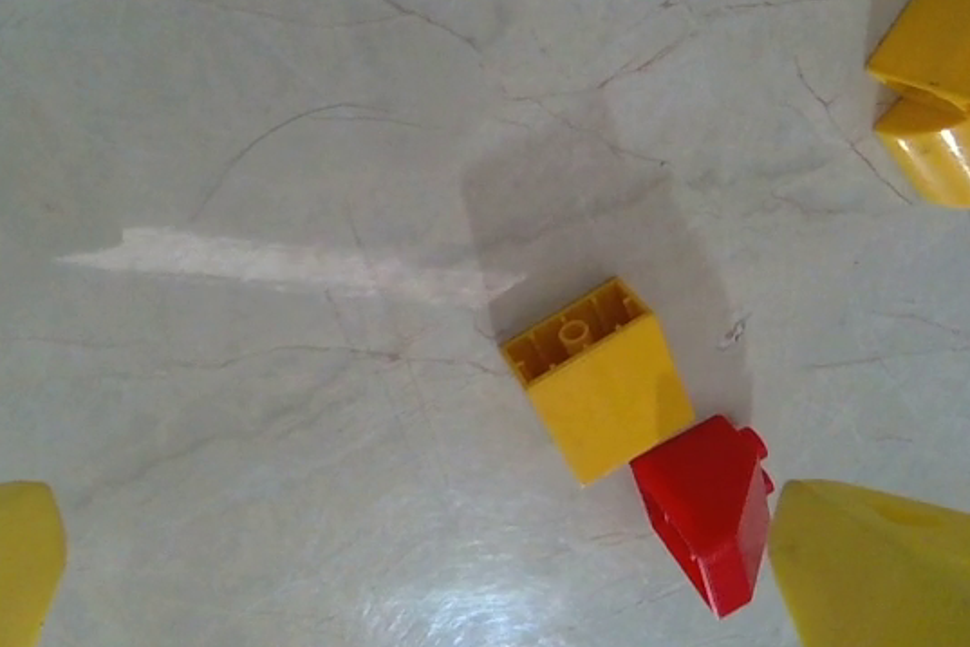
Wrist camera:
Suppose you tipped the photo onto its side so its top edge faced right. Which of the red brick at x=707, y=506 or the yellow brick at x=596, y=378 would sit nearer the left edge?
The red brick.

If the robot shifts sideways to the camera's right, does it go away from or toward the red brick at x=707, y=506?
Toward.

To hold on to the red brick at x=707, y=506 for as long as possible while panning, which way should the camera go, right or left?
Right.

